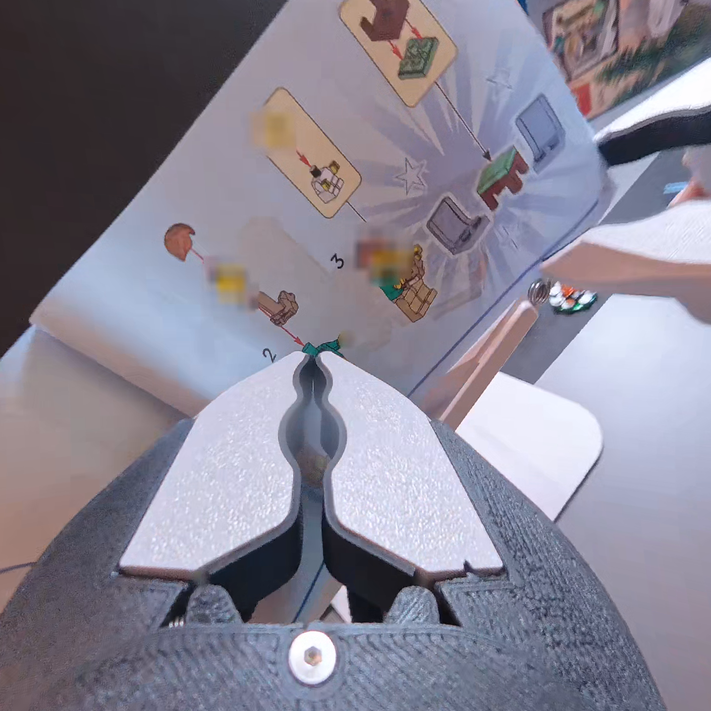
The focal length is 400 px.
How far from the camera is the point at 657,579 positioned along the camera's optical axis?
233 millimetres

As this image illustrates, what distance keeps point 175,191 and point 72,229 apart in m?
0.030

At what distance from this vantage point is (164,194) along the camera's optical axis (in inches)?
4.41

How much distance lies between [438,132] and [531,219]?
50 mm

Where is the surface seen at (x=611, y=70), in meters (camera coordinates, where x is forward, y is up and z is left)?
(0.408, 0.251, -0.223)

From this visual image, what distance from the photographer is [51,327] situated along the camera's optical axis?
101mm

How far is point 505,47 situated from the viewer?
0.503 ft

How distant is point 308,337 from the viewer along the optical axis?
13.5 centimetres

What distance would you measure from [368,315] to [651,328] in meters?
0.259

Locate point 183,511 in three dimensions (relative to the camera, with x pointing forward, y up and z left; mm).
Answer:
(68, -29, 32)

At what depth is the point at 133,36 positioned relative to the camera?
10.6cm

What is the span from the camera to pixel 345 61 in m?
0.133

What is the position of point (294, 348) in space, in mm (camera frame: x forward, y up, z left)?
(133, 1, 22)

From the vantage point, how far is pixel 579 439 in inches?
11.30

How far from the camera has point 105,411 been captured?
0.352 feet

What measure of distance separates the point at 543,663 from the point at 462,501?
2.7 cm
